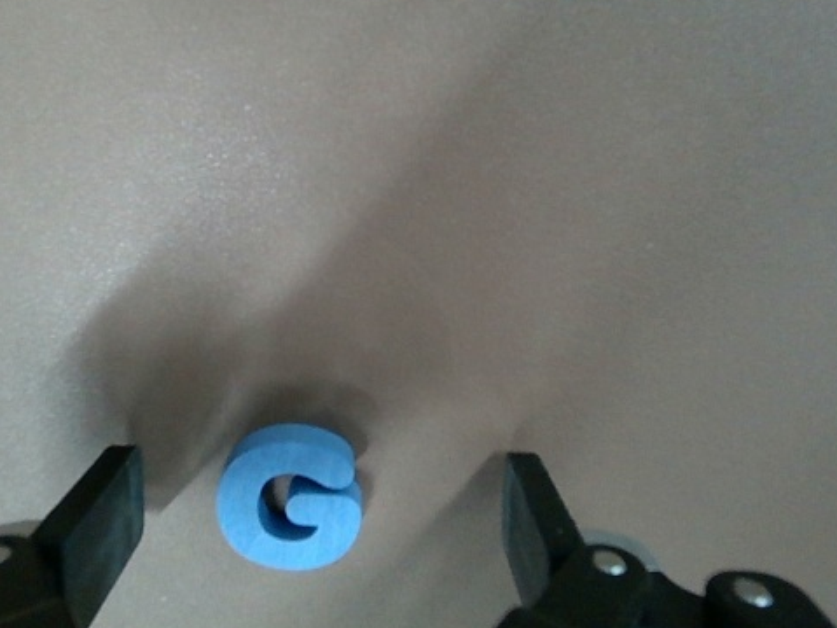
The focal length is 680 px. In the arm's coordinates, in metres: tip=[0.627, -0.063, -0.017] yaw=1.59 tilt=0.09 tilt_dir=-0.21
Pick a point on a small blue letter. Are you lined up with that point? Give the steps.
Small blue letter: pixel (318, 530)
Where the gripper would land: (322, 489)
Gap right in the image ≈ 0.000 m
Gap up in the image ≈ 0.000 m
Image right, in the arm's axes = (cos(yaw), sin(yaw)) = (cos(1.59), sin(1.59)) = (-0.019, 1.000)
Image up, in the arm's axes = (-sin(yaw), cos(yaw)) = (-1.000, -0.019)
Move = gap right × image right + gap up × image up = 0.000 × (-0.019, 1.000) + 0.000 × (-1.000, -0.019) = (0.000, 0.000) m
New position = tip + move = (0.627, -0.063) + (0.000, 0.000) = (0.627, -0.063) m
Distance to move = √(0.000² + 0.000²) = 0.000 m
Lined up (within 0.02 m)? 0.000 < 0.02, so yes
